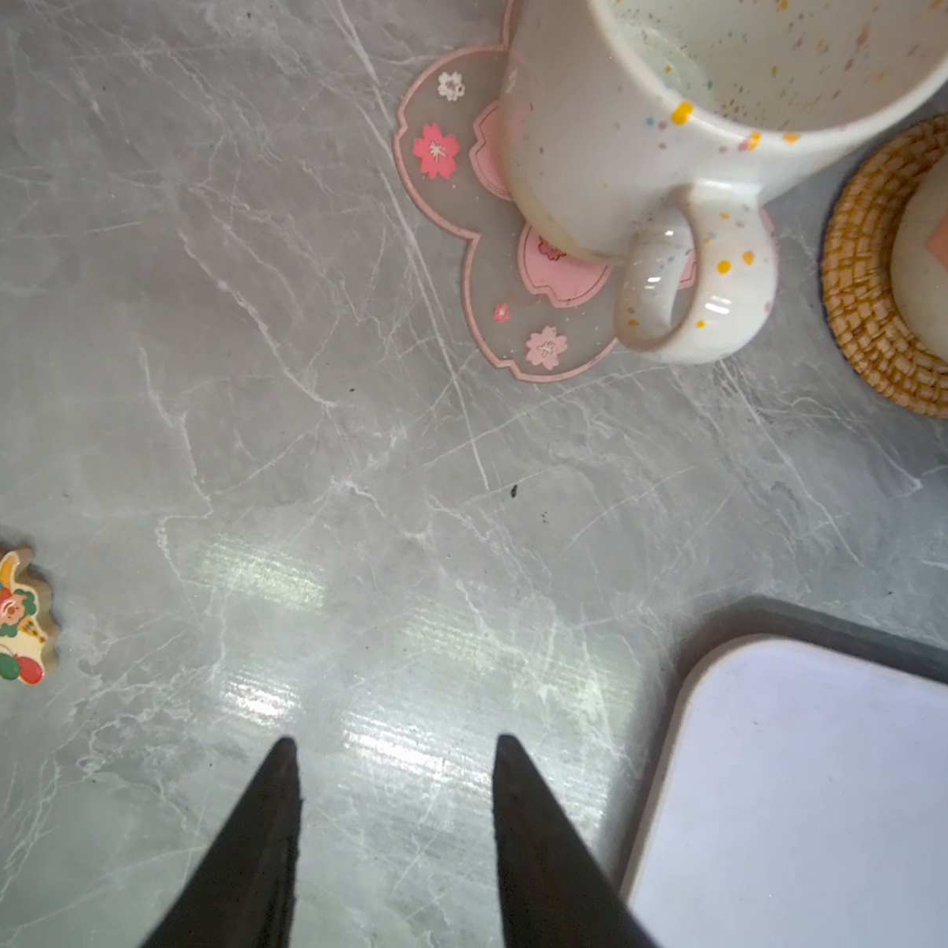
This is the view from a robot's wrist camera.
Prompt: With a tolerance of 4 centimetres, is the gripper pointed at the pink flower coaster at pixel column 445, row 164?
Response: no

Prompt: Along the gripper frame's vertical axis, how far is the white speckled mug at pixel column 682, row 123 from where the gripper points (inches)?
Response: 3.8 inches up

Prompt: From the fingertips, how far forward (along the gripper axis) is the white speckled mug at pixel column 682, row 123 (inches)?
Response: 2.5 inches

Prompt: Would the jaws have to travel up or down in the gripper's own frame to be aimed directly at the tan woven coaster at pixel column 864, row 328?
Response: up

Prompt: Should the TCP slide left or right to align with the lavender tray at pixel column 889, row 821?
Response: right

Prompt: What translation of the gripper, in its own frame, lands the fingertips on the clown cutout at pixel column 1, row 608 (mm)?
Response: 148 millimetres to the left, 45 millimetres down, 92 millimetres forward

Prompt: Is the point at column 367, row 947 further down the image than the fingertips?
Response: yes

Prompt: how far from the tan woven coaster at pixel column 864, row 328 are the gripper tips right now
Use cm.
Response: 22.7 centimetres

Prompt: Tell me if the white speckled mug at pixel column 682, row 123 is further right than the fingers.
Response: yes

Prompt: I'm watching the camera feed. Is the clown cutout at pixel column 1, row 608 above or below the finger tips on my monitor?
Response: above

